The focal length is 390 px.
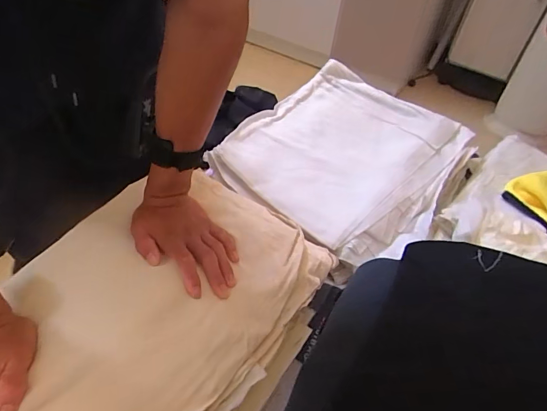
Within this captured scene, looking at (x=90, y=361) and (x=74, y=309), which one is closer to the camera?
(x=90, y=361)

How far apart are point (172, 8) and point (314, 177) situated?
0.349 metres

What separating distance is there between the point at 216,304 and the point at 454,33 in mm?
2087

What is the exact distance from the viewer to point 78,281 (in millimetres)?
420

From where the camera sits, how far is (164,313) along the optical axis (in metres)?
0.388

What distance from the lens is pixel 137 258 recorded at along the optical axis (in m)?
0.449

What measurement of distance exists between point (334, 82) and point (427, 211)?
34.4cm

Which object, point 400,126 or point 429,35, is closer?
point 400,126

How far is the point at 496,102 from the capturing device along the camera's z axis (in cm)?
183.0

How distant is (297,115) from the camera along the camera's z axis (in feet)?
2.411

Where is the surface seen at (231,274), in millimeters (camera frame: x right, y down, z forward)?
(-51, 82, 464)

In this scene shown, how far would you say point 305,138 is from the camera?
69.9cm

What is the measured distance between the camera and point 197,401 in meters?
0.345

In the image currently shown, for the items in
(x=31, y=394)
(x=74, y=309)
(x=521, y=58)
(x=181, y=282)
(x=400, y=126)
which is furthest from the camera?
(x=521, y=58)

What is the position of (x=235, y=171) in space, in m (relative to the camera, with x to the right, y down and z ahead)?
(-0.060, -0.052, 0.604)

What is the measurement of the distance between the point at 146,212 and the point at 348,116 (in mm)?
443

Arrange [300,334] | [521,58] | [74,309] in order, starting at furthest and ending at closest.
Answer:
[521,58]
[300,334]
[74,309]

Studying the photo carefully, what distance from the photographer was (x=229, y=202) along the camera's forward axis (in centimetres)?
54.8

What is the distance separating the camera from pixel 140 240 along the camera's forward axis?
45.7 centimetres

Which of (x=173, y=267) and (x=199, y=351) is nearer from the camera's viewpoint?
(x=199, y=351)

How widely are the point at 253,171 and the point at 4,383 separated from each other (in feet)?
1.327

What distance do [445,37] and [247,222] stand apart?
6.458 ft

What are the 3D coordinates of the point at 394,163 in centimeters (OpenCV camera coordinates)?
(20.4, -7.1, 67.0)
